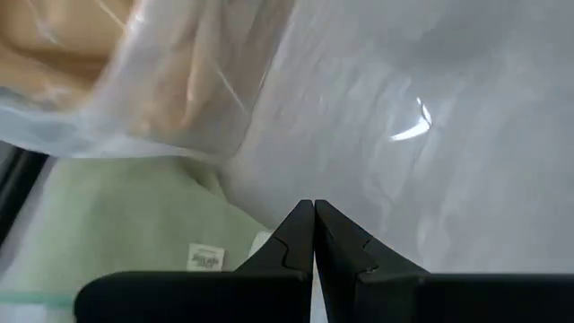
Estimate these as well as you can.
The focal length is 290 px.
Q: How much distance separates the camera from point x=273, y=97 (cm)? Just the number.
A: 23.7
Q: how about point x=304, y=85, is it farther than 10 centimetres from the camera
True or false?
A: true
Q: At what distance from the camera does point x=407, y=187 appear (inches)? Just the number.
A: 8.3
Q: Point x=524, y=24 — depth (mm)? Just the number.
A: 211
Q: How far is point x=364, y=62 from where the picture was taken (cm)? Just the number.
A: 22.8
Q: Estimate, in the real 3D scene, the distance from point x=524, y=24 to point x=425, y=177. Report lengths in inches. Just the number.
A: 5.3
